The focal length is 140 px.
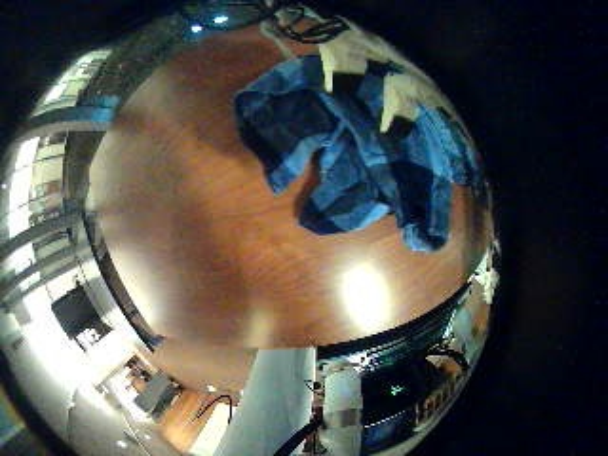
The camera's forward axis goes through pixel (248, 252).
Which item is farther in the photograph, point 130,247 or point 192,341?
point 192,341

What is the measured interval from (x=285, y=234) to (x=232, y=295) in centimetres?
11.7

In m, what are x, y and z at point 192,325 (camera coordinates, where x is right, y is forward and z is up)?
(-0.116, 0.272, -0.156)

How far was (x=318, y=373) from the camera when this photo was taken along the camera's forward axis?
0.27m

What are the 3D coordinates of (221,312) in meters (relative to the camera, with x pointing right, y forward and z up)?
(-0.043, 0.225, -0.100)

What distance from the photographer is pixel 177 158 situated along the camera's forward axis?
0.516 ft

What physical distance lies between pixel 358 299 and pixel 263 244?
0.460 feet

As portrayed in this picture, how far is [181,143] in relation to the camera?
0.15 m

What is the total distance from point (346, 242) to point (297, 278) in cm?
6.9

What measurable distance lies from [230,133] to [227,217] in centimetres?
9.8

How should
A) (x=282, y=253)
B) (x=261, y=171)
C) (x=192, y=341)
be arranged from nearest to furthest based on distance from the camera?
(x=261, y=171) → (x=282, y=253) → (x=192, y=341)

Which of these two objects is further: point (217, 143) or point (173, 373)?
point (173, 373)

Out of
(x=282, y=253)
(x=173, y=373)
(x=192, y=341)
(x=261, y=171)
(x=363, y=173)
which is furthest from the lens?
(x=173, y=373)

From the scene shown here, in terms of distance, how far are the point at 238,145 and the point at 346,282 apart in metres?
0.20

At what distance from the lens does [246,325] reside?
218 millimetres

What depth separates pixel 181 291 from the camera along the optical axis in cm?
24.1

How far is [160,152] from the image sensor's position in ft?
0.53

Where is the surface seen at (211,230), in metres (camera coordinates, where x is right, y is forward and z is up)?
(-0.045, 0.177, 0.028)

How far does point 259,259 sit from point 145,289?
11.71 inches

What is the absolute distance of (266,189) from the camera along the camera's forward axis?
140mm

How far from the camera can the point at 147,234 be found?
0.732 feet

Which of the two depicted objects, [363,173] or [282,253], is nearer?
[363,173]

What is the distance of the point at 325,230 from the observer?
0.12m
